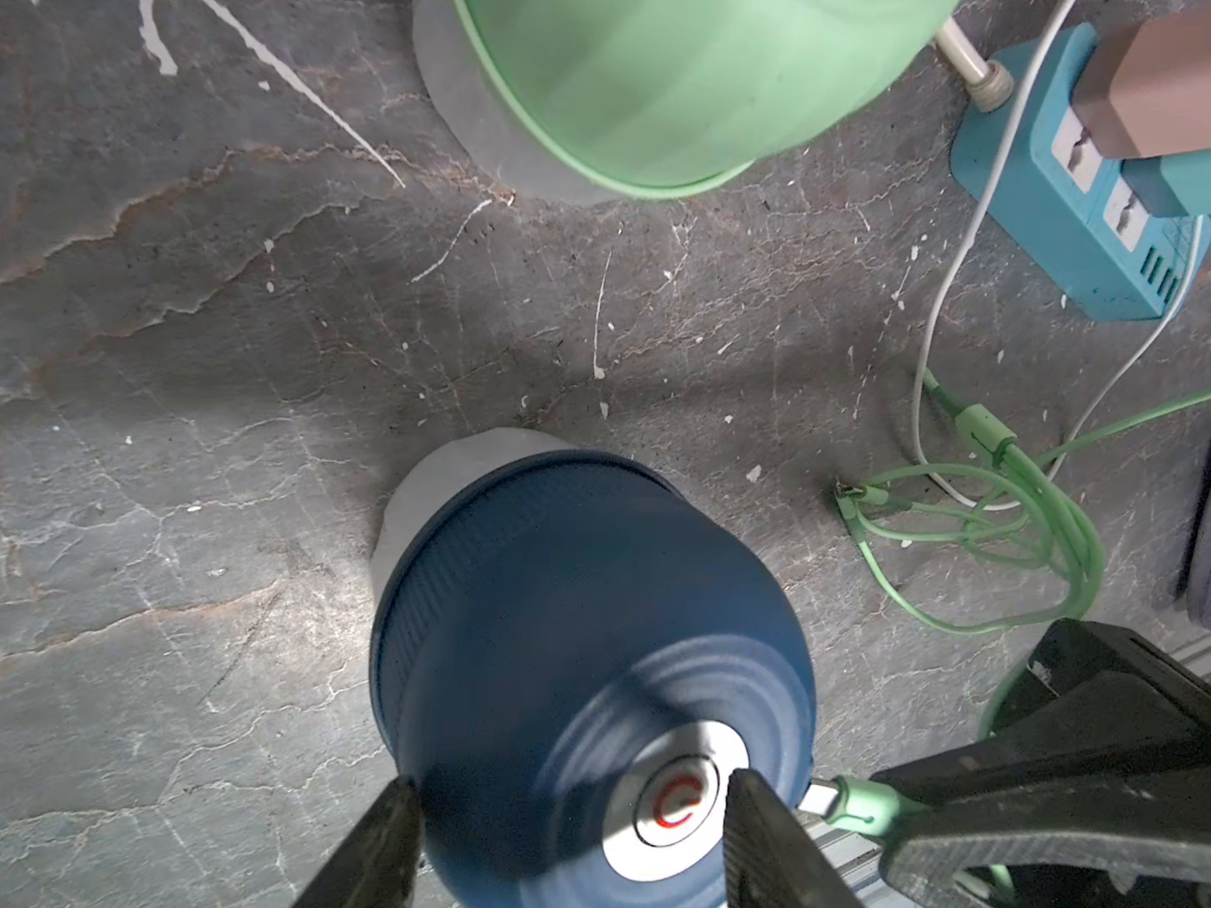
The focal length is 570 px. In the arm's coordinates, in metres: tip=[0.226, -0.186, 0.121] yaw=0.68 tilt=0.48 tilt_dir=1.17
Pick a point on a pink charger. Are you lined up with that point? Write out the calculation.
Pink charger: pixel (1175, 87)
Where the gripper would land: (576, 810)
Offset right in the image: about 0.245 m
Offset up in the image: about 0.148 m
Image right, in the arm's axes = (cos(yaw), sin(yaw)) = (cos(0.68), sin(0.68)) = (0.778, 0.629)
Image up, in the arm's axes = (-sin(yaw), cos(yaw)) = (-0.629, 0.778)
Move = offset right * image right + offset up * image up = 0.245 * (0.778, 0.629) + 0.148 * (-0.629, 0.778) = (0.098, 0.269) m
Goal = tip + move = (0.226, -0.186) + (0.098, 0.269) = (0.324, 0.083) m
Length of the move = sqrt(0.098^2 + 0.269^2) = 0.286 m
Lined up (within 0.02 m)? 0.286 >= 0.02, so no
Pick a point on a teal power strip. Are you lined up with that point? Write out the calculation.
Teal power strip: pixel (1113, 253)
Where the gripper would land: (576, 810)
Offset right in the image: about 0.298 m
Offset up in the image: about 0.105 m
Image right, in the arm's axes = (cos(yaw), sin(yaw)) = (cos(0.68), sin(0.68)) = (0.778, 0.629)
Image up, in the arm's axes = (-sin(yaw), cos(yaw)) = (-0.629, 0.778)
Move = offset right * image right + offset up * image up = 0.298 * (0.778, 0.629) + 0.105 * (-0.629, 0.778) = (0.166, 0.269) m
Goal = tip + move = (0.226, -0.186) + (0.166, 0.269) = (0.392, 0.083) m
Length of the move = sqrt(0.166^2 + 0.269^2) = 0.316 m
Lined up (within 0.02 m)? 0.316 >= 0.02, so no
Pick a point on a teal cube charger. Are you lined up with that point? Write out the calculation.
Teal cube charger: pixel (1181, 197)
Where the gripper would land: (576, 810)
Offset right in the image: about 0.306 m
Offset up in the image: about 0.124 m
Image right, in the arm's axes = (cos(yaw), sin(yaw)) = (cos(0.68), sin(0.68)) = (0.778, 0.629)
Image up, in the arm's axes = (-sin(yaw), cos(yaw)) = (-0.629, 0.778)
Move = offset right * image right + offset up * image up = 0.306 * (0.778, 0.629) + 0.124 * (-0.629, 0.778) = (0.160, 0.289) m
Goal = tip + move = (0.226, -0.186) + (0.160, 0.289) = (0.386, 0.103) m
Length of the move = sqrt(0.160^2 + 0.289^2) = 0.330 m
Lined up (within 0.02 m)? 0.330 >= 0.02, so no
